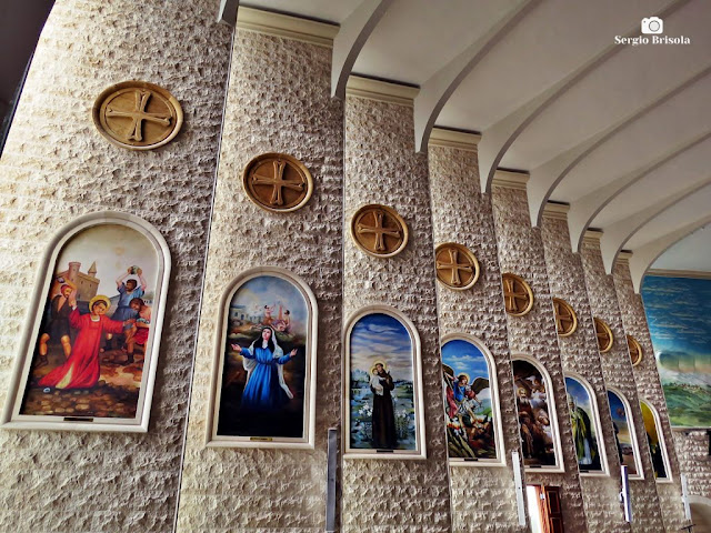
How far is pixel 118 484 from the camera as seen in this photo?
157 inches

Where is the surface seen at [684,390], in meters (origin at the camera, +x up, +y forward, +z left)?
(-3.07, 13.43, -8.15)

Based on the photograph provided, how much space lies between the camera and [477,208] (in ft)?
27.8

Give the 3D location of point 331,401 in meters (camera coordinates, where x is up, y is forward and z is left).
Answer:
(-1.30, 5.22, 0.23)

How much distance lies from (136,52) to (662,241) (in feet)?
38.9

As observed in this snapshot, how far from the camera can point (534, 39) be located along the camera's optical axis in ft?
24.1

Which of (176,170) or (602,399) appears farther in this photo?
(602,399)

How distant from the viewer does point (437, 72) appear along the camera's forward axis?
7.80m

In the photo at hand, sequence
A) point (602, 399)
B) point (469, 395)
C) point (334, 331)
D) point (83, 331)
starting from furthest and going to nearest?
point (602, 399) > point (469, 395) > point (334, 331) > point (83, 331)

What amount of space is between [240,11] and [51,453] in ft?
17.4

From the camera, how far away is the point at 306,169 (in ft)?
19.6

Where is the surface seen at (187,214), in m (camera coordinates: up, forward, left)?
(0.47, 4.89, 1.52)

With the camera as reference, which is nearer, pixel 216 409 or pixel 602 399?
pixel 216 409

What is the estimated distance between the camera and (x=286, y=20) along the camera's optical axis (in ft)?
22.1

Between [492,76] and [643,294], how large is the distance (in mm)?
9050

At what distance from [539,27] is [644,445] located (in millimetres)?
7811

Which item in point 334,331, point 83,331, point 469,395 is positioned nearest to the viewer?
point 83,331

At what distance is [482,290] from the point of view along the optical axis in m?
7.92

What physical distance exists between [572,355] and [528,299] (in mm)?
1635

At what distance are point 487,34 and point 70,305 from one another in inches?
235

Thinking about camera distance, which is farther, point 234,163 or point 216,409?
point 234,163

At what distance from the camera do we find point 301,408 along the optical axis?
5.09m

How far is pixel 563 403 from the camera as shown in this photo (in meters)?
8.43
